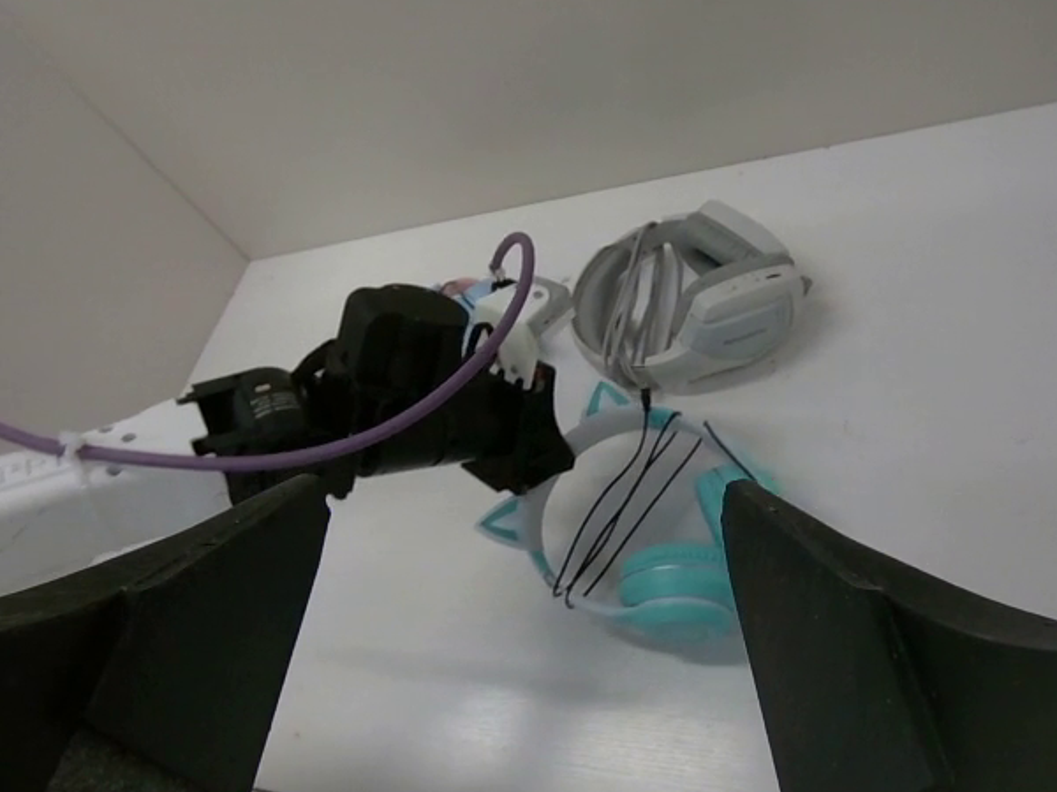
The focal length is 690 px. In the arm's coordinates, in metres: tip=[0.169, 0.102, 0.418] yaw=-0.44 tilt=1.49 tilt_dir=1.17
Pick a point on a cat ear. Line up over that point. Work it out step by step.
Cat ear: at (499, 525)
Where the gripper would land: (789, 761)
Offset right in the image: about -0.190 m
Offset up in the image: about 0.176 m
Image right, in the arm's axes = (cos(yaw), sin(yaw)) = (cos(-0.44), sin(-0.44)) = (0.905, -0.426)
Image up, in the arm's axes = (-sin(yaw), cos(yaw)) = (0.426, 0.905)
Move = offset right * image right + offset up * image up = -0.190 * (0.905, -0.426) + 0.176 * (0.426, 0.905) = (-0.097, 0.240) m
Goal = tip + move = (0.169, 0.102) + (-0.097, 0.240) = (0.072, 0.342) m
Length of the move = sqrt((-0.097)^2 + 0.240^2) = 0.259 m
Lined up before moving (within 0.02 m)? 0.259 >= 0.02, so no
